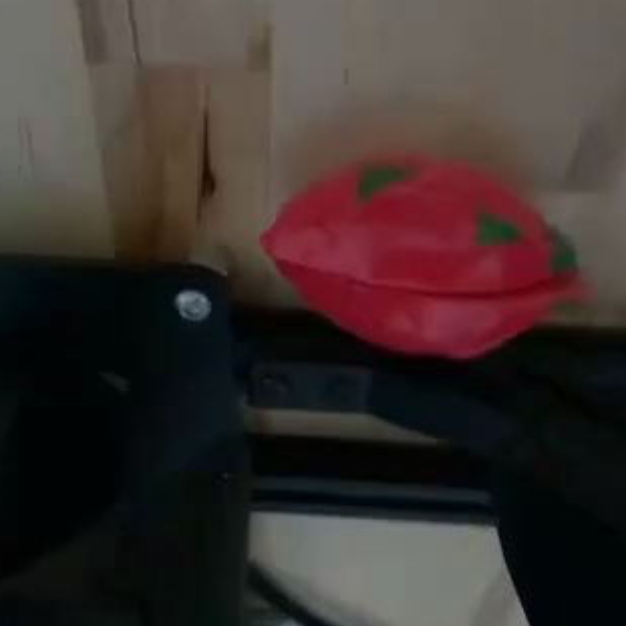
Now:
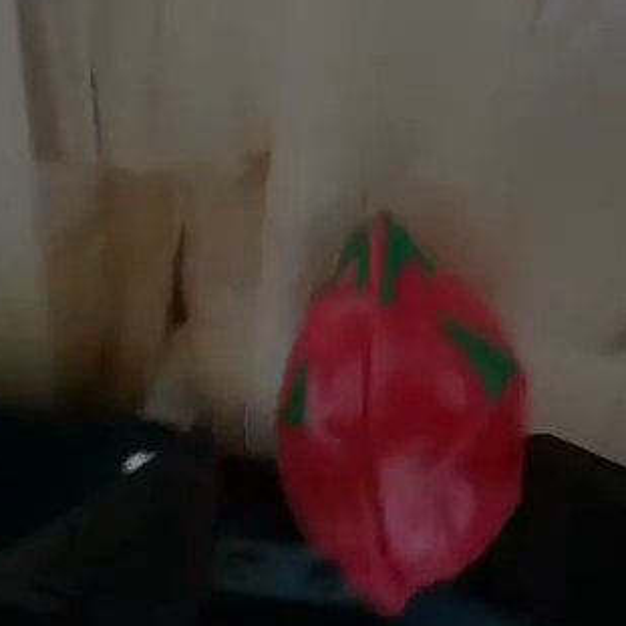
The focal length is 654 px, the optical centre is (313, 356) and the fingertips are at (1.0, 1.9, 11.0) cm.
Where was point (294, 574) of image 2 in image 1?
[317, 387]
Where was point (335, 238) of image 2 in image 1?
[328, 109]
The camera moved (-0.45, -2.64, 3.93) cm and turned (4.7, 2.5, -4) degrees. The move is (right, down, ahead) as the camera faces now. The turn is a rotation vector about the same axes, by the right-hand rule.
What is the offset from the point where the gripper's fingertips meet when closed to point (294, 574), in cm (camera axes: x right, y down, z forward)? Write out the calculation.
In image 1: (317, 387)
Lens distortion: small
Corrected for the turn = (317, 387) rotated by (-4.7, -2.5, 4) degrees = (284, 440)
Disparity in y = 440 - 574 = -134 px
Pixels from centre = 440 - 356 = 84 px
Depth = (focal length × move down - pixels from centre × move ahead) / disparity = (654 × (-2.64) - 84 × 3.93) / (-134) = (-1726.56 - 330.12) / (-134) = -2056.68 / (-134) = 15.3 cm
Right of the camera = (x - centre x) × depth / focal length = (294 - 313) × 15.3 / 654 = -0.4 cm
Down from the camera = (y - centre y) × depth / focal length = (574 - 356) × 15.3 / 654 = 5.1 cm
From the fingertips = (right, down, depth) - fingertips = (-0.4, 5.1, 15.3) - (1.0, 1.9, 11.0) = (-1.4, 3.2, 4.3) cm
Between the fingers? no
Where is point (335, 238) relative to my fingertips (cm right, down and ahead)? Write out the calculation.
In image 1: (328, 109)
Lens distortion: small
Corrected for the turn = (328, 109) rotated by (-4.7, -2.5, 4) degrees = (314, 169)
Disparity in y = 169 - 238 = -69 px
Pixels from centre = 169 - 356 = -187 px
Depth = (focal length × move down - pixels from centre × move ahead) / disparity = (654 × (-2.64) - (-187) × 3.93) / (-69) = (-1726.56 - (-734.91)) / (-69) = -991.65 / (-69) = 14.4 cm
Right of the camera = (x - centre x) × depth / focal length = (335 - 313) × 14.4 / 654 = 0.5 cm
Down from the camera = (y - centre y) × depth / focal length = (238 - 356) × 14.4 / 654 = -2.6 cm
From the fingertips = (right, down, depth) - fingertips = (0.5, -2.6, 14.4) - (1.0, 1.9, 11.0) = (-0.5, -4.5, 3.4) cm
Between the fingers? no
